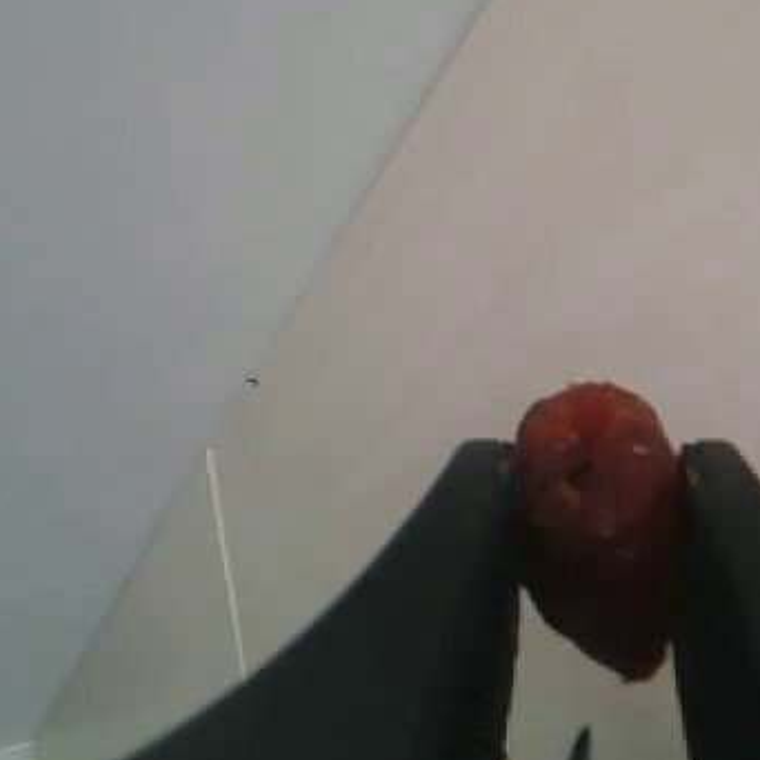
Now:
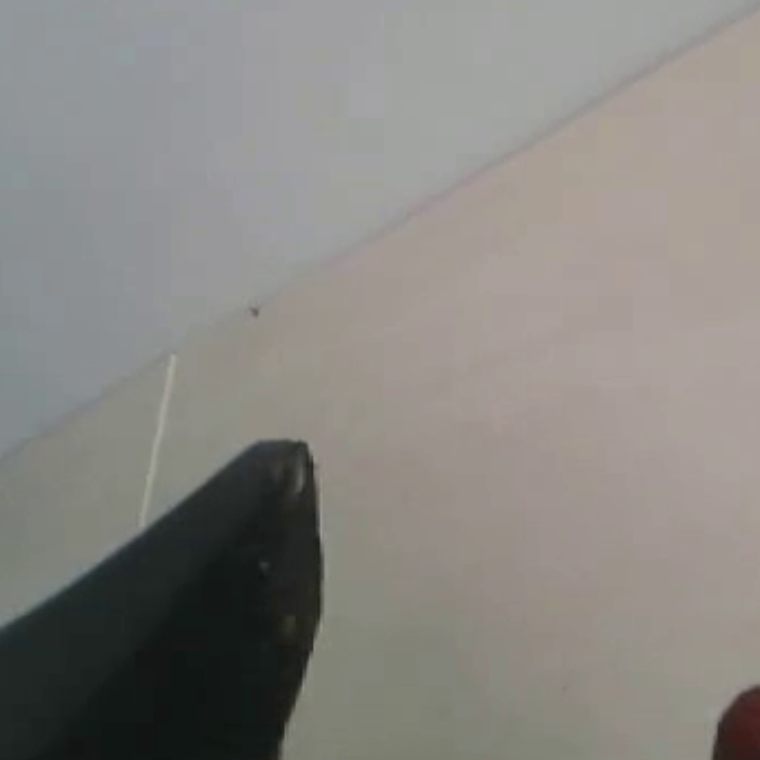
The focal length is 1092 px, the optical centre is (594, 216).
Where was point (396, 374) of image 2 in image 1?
[380, 400]
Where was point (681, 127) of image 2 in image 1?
[528, 44]
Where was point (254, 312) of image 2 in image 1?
[253, 382]
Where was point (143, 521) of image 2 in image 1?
[235, 620]
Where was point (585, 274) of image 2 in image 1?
[497, 233]
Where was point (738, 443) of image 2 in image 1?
[679, 354]
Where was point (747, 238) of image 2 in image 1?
[620, 134]
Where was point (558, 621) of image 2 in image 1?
hidden
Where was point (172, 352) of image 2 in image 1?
[205, 449]
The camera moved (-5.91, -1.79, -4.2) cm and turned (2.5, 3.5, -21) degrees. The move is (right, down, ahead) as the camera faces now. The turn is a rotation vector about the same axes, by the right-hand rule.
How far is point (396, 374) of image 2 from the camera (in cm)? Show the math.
In image 1: (380, 400)
Lens distortion: small
Corrected for the turn = (380, 400) rotated by (-2.5, -3.5, 21) degrees = (248, 348)
Parallax in x = 248 - 396 = -148 px
Pixels from centre = 248 - 594 = -346 px
Depth = (focal length * move right - pixels from centre * move ahead) / parallax = (1092 * (-5.91) - (-346) * (-4.2)) / (-148) = (-6453.72 - 1453.2) / (-148) = -7906.92 / (-148) = 53.4 cm
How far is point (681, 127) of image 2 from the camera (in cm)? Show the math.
In image 1: (528, 44)
Lens distortion: small
Corrected for the turn = (528, 44) rotated by (-2.5, -3.5, 21) degrees = (520, 67)
Parallax in x = 520 - 681 = -161 px
Pixels from centre = 520 - 594 = -74 px
Depth = (focal length * move right - pixels from centre * move ahead) / parallax = (1092 * (-5.91) - (-74) * (-4.2)) / (-161) = (-6453.72 - 310.8) / (-161) = -6764.52 / (-161) = 42.0 cm
